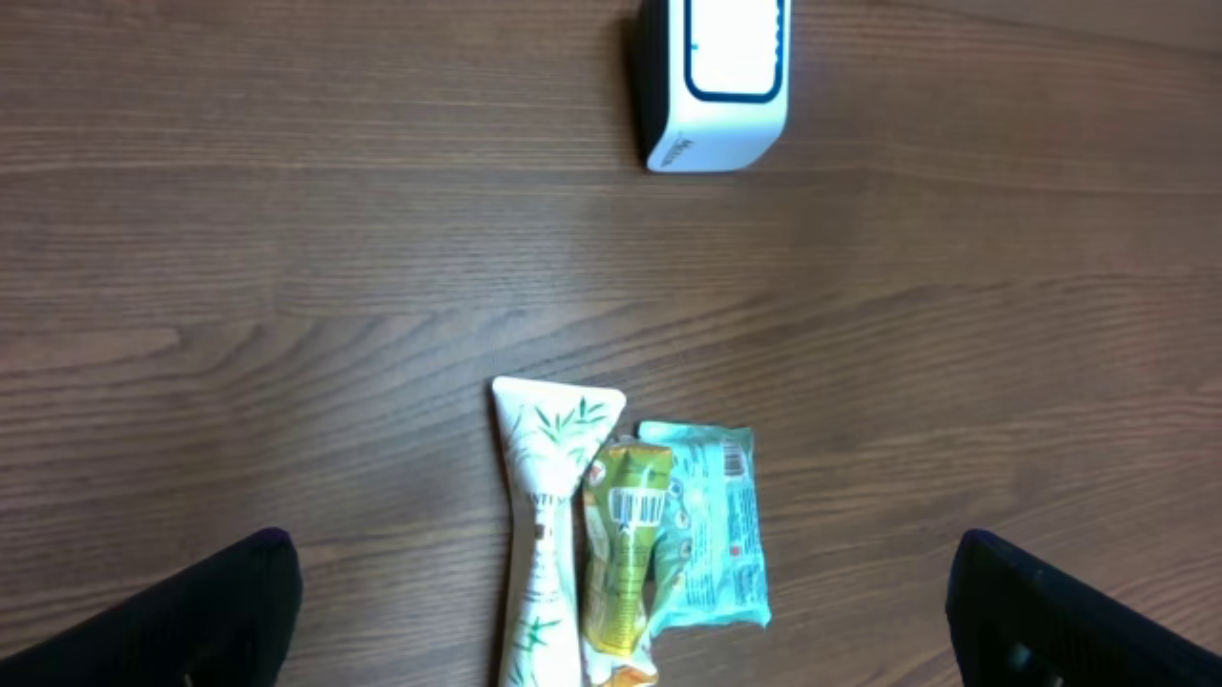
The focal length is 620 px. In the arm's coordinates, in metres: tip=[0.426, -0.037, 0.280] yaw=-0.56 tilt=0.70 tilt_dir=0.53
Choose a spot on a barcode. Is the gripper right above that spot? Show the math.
Barcode: pixel (638, 504)
Going straight down, the gripper lands at: (430, 474)
Gap right in the image: about 0.107 m
Gap up in the image: about -0.014 m
Image right, in the arm's axes = (cos(yaw), sin(yaw)) = (cos(-0.56), sin(-0.56)) = (0.847, -0.531)
Image up, in the arm's axes = (-sin(yaw), cos(yaw)) = (0.531, 0.847)
Move = gap right * image right + gap up * image up = 0.107 * (0.847, -0.531) + (-0.014) * (0.531, 0.847) = (0.083, -0.069) m
New position = tip + move = (0.426, -0.037) + (0.083, -0.069) = (0.509, -0.106) m
Distance to move = sqrt(0.083^2 + (-0.069)^2) = 0.108 m
Lined up (within 0.02 m)? 0.108 >= 0.02, so no
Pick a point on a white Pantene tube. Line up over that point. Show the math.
White Pantene tube: pixel (558, 418)
Going straight down, the gripper lands at: (430, 474)
Gap right in the image: about 0.069 m
Gap up in the image: about 0.034 m
Image right, in the arm's axes = (cos(yaw), sin(yaw)) = (cos(-0.56), sin(-0.56)) = (0.847, -0.531)
Image up, in the arm's axes = (-sin(yaw), cos(yaw)) = (0.531, 0.847)
Move = gap right * image right + gap up * image up = 0.069 * (0.847, -0.531) + 0.034 * (0.531, 0.847) = (0.076, -0.008) m
New position = tip + move = (0.426, -0.037) + (0.076, -0.008) = (0.502, -0.045) m
Distance to move = sqrt(0.076^2 + (-0.008)^2) = 0.076 m
Already lined up (within 0.02 m)? 0.076 >= 0.02, so no
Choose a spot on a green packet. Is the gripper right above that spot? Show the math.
Green packet: pixel (711, 569)
Going straight down, the gripper lands at: (430, 474)
Gap right in the image: about 0.161 m
Gap up in the image: about -0.056 m
Image right, in the arm's axes = (cos(yaw), sin(yaw)) = (cos(-0.56), sin(-0.56)) = (0.847, -0.531)
Image up, in the arm's axes = (-sin(yaw), cos(yaw)) = (0.531, 0.847)
Move = gap right * image right + gap up * image up = 0.161 * (0.847, -0.531) + (-0.056) * (0.531, 0.847) = (0.107, -0.133) m
New position = tip + move = (0.426, -0.037) + (0.107, -0.133) = (0.533, -0.170) m
Distance to move = sqrt(0.107^2 + (-0.133)^2) = 0.171 m
Lined up (within 0.02 m)? 0.171 >= 0.02, so no
